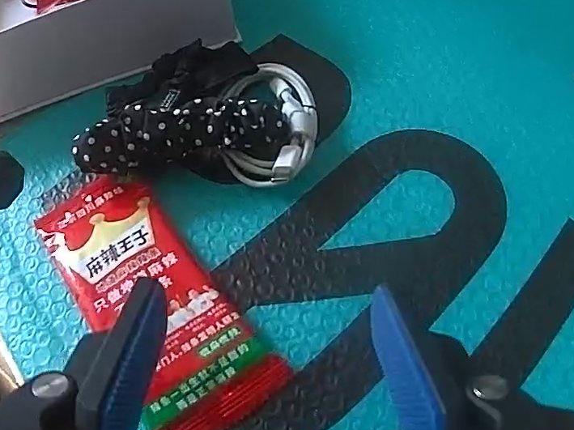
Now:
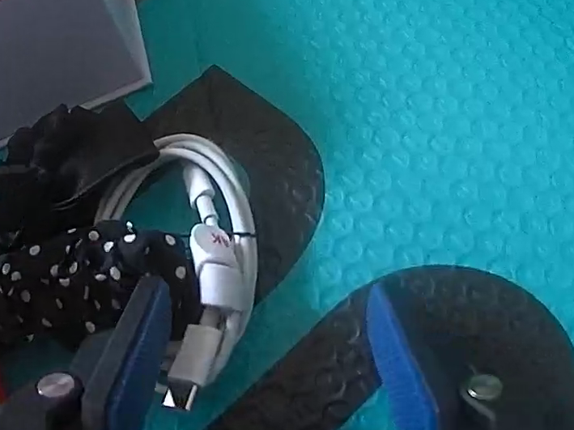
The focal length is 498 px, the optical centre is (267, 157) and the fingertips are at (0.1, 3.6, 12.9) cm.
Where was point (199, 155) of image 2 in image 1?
[286, 72]
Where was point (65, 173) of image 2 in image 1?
[198, 77]
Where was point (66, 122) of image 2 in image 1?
[201, 50]
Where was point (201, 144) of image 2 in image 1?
[285, 68]
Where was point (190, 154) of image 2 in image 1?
[280, 71]
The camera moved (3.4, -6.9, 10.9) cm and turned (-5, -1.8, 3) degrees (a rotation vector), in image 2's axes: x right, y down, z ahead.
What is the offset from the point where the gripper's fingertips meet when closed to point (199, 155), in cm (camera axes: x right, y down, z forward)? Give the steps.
Match in image 1: (286, 72)
Lens distortion: small
Without the rotation = (286, 72) rotated by (5, 1.8, -3) degrees = (296, 25)
Disparity in y = 25 - 155 = -130 px
Pixels from centre = 25 - 157 = -132 px
Depth = (focal length * move down - pixels from centre * move ahead) / disparity = (498 * (-6.9) - (-132) * 10.9) / (-130) = (-3436.2 - (-1438.8)) / (-130) = -1997.4 / (-130) = 15.4 cm
Right of the camera = (x - centre x) * depth / focal length = (199 - 267) * 15.4 / 498 = -2.1 cm
Down from the camera = (y - centre y) * depth / focal length = (155 - 157) * 15.4 / 498 = -0.1 cm
Offset = (right, down, depth) - fingertips = (-2.1, -0.1, 15.4) - (0.1, 3.6, 12.9) = (-2.2, -3.7, 2.5) cm
Would closing now pinch that exact spot? no
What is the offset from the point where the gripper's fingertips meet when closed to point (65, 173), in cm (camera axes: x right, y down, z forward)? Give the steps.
Match in image 1: (198, 77)
Lens distortion: too large to triangulate
Depth by eye ≈ 14.6 cm
Right of the camera ≈ -6.3 cm
Down from the camera ≈ 0.5 cm
Offset = (right, down, depth) - fingertips = (-6.3, 0.5, 14.6) - (0.1, 3.6, 12.9) = (-6.4, -3.1, 1.7) cm
Would closing now pinch that exact spot? no
